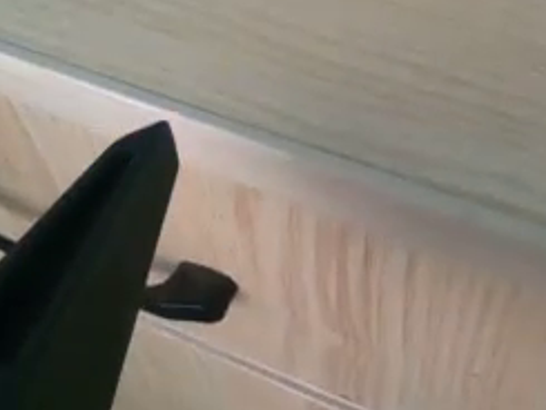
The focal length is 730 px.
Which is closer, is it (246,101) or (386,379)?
(246,101)

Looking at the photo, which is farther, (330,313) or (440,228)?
(330,313)

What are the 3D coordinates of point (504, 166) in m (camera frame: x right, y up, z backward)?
(0.057, 0.009, -0.171)

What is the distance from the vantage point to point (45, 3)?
21.4 cm

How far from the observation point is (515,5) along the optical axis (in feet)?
0.661

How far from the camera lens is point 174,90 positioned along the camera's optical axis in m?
0.192

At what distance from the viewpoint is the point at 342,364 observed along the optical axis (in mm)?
267

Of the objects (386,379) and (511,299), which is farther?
(386,379)

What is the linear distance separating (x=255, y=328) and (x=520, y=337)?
10.9 centimetres

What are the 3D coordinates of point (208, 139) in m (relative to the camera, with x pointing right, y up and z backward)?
(-0.015, 0.017, -0.188)

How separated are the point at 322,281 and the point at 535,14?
101mm

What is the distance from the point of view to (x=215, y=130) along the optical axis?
184 mm

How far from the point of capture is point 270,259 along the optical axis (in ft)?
0.733

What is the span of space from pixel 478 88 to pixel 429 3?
0.114 feet

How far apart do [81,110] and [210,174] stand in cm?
4.0

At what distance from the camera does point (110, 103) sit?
19.8cm

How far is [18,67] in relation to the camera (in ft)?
0.678

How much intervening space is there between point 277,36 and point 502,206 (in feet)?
0.258

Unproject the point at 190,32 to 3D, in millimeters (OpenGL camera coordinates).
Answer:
(-22, 47, -204)

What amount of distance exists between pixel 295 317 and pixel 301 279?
30 mm

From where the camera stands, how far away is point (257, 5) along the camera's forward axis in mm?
208
